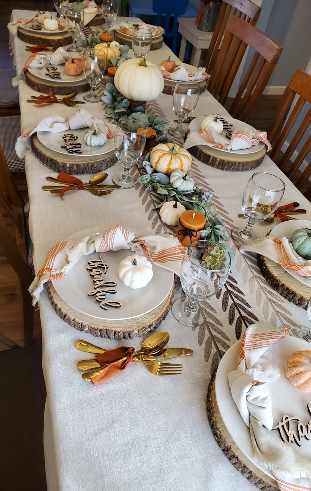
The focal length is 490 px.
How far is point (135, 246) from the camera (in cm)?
113.0
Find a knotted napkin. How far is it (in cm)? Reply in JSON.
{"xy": [105, 242], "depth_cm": 108.7}
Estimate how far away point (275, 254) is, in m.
1.181
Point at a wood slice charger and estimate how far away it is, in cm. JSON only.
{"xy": [110, 326], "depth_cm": 98.3}
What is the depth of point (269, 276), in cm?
118.1
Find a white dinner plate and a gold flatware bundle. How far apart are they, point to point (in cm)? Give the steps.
White dinner plate: pixel (123, 294), depth ~ 103.3 cm
Gold flatware bundle: pixel (140, 356), depth ~ 97.9 cm
Difference across the image ~ 12.5 cm
Depth difference = 103.3 - 97.9 = 5.4 cm
Total distance = sqrt(difference across the image**2 + depth difference**2) = sqrt(12.5**2 + 5.4**2) = 13.6 cm
